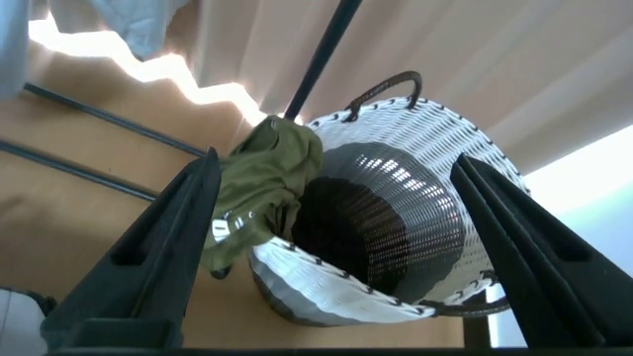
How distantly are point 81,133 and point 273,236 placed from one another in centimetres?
61.1

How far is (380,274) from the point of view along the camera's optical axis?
2.549ft

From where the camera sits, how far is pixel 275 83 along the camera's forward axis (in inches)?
31.94

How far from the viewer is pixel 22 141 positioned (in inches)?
25.64

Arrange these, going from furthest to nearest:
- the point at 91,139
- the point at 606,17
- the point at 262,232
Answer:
1. the point at 91,139
2. the point at 606,17
3. the point at 262,232

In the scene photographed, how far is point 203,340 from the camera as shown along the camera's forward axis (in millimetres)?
644

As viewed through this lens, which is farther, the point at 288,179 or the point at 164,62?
the point at 164,62

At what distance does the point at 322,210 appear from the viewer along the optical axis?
0.80 metres

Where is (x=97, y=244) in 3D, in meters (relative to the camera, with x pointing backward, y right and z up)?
(-0.640, -0.439, -0.132)

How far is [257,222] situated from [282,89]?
0.54 m

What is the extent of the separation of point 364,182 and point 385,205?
0.07 metres

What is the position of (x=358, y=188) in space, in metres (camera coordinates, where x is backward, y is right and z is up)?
(-0.781, 0.108, -0.022)

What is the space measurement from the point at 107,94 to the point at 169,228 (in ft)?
2.65

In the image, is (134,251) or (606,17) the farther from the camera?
(606,17)

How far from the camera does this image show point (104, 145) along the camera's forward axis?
0.71 m

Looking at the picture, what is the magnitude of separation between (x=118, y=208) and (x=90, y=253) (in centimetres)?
10.4

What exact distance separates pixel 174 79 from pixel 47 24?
295 millimetres

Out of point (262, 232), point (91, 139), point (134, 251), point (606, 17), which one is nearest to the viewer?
point (134, 251)

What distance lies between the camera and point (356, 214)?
806 mm

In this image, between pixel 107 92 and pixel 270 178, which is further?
pixel 107 92

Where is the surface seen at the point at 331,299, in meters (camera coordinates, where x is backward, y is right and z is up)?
(-0.412, 0.023, -0.154)

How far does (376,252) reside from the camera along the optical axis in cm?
80.0

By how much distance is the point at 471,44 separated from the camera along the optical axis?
2.054 feet
